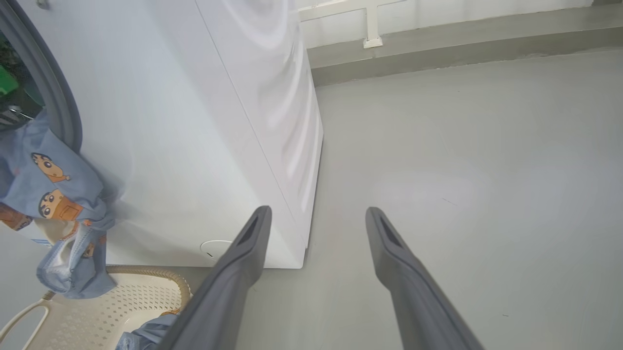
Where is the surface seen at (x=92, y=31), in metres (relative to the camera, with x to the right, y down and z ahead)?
(-0.155, -0.116, 0.161)

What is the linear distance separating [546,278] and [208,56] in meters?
0.538

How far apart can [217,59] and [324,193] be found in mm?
400

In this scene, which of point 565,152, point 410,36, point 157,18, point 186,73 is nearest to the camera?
point 157,18

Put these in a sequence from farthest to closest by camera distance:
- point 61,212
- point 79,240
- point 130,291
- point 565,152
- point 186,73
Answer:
1. point 565,152
2. point 130,291
3. point 79,240
4. point 61,212
5. point 186,73

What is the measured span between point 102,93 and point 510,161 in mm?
700

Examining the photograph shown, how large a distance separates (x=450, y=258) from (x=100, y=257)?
0.564 meters

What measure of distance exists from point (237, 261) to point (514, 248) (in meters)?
0.495

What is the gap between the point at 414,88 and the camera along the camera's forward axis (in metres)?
0.796

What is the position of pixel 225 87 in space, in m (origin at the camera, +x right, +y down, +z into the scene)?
(-0.079, -0.098, 0.220)

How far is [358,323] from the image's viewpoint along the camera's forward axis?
37.8 centimetres

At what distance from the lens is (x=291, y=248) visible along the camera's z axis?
1.261 ft

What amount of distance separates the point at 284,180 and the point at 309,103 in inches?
11.14

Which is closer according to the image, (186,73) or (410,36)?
(186,73)

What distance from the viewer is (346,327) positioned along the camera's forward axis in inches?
14.86

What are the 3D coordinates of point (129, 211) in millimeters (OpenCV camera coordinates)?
(-258, 24, 335)

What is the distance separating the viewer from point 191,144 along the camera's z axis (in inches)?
8.96

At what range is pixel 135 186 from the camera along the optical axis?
0.289 metres

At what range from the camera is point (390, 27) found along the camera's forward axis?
3.331 feet

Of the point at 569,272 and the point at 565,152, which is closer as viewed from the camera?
the point at 569,272

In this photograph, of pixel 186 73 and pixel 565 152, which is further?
pixel 565 152

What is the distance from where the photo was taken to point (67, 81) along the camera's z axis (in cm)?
21.4

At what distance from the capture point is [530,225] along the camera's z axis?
1.362ft
